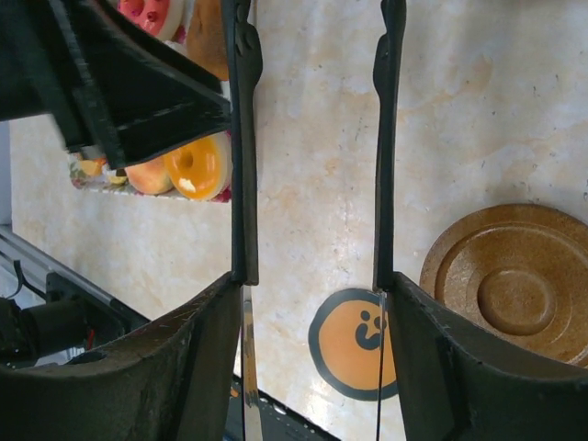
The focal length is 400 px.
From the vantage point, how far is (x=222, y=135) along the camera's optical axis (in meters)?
0.321

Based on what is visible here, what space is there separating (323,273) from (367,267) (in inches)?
1.52

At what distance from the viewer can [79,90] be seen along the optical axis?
0.205 metres

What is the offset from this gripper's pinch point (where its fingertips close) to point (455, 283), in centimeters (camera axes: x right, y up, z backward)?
(8.9, -1.6, -8.3)

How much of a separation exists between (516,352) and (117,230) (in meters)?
0.475

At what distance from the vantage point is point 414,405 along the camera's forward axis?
0.334 feet

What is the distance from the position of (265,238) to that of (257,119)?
9.7cm

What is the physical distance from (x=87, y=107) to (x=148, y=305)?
0.296m

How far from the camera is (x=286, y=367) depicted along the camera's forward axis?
1.102 ft

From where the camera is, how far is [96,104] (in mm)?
208

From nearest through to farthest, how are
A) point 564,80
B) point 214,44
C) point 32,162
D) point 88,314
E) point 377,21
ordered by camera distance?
point 564,80 → point 377,21 → point 214,44 → point 88,314 → point 32,162

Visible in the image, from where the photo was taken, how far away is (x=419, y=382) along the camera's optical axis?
9.6 centimetres

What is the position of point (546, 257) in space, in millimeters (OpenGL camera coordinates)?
(135, -20, -201)

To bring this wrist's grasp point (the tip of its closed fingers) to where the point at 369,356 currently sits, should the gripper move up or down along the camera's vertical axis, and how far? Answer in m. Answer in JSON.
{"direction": "down", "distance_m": 0.077}

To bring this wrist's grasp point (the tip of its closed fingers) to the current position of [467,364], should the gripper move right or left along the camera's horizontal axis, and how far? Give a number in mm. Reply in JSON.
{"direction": "right", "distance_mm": 22}

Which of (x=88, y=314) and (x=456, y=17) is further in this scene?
(x=88, y=314)

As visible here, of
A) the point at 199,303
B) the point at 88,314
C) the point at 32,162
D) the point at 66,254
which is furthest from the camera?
the point at 32,162

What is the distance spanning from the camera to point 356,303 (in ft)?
0.937

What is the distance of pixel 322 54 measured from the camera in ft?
0.933

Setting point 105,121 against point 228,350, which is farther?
point 105,121

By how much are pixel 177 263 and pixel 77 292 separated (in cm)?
21.1

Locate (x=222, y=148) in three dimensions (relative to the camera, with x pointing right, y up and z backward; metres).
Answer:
(-0.055, 0.056, -0.318)

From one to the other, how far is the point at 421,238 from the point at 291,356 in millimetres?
154

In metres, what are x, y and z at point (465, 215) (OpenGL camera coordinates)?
(0.104, 0.003, -0.233)

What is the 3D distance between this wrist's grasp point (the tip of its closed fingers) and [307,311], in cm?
17.5

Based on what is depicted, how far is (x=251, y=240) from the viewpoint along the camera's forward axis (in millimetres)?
136

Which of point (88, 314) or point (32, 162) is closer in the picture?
point (88, 314)
